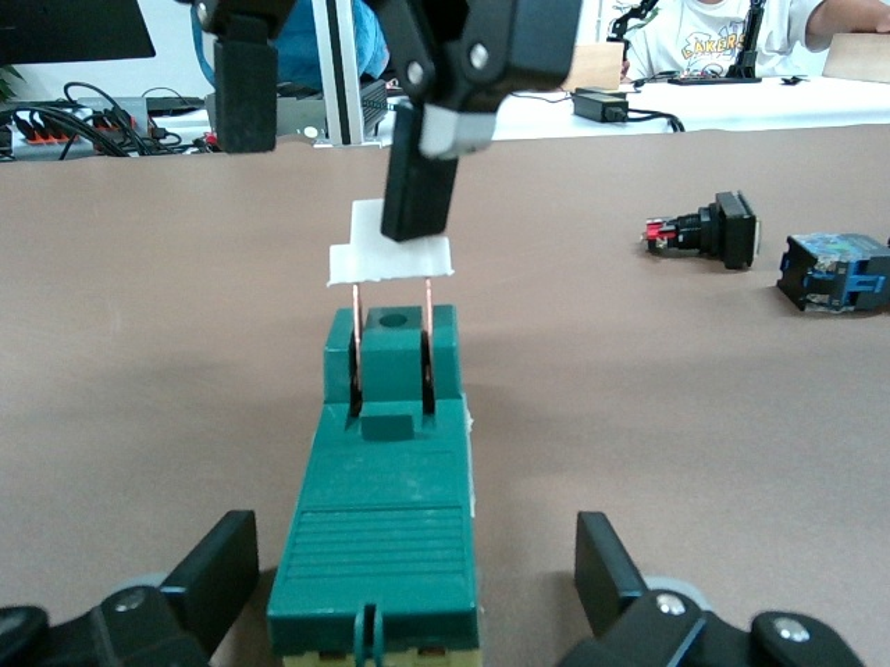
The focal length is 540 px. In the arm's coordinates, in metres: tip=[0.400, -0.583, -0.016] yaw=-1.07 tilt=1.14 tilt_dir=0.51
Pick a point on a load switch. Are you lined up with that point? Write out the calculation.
Load switch: pixel (383, 523)
Spot straight below the gripper: (415, 543)
Gap right in the picture ≈ -0.004 m
Gap up in the picture ≈ -0.024 m (measured in the arm's xy plane; from this camera angle, the point appears above the landing spot)
Picture right, in the arm's axes = (cos(yaw), sin(yaw)) = (cos(-1.07), sin(-1.07)) = (0.480, -0.877)
Picture up, in the arm's axes = (-sin(yaw), cos(yaw)) = (0.877, 0.480)
Move = gap right × picture right + gap up × picture up = -0.004 × (0.480, -0.877) + (-0.024) × (0.877, 0.480) = (-0.023, -0.008) m
New position = tip + move = (0.400, -0.583) + (-0.023, -0.008) = (0.377, -0.591) m
Length of the move = √((-0.023)² + (-0.008)²) = 0.024 m
Lined up (within 0.02 m)? 0.024 ≥ 0.02, so no
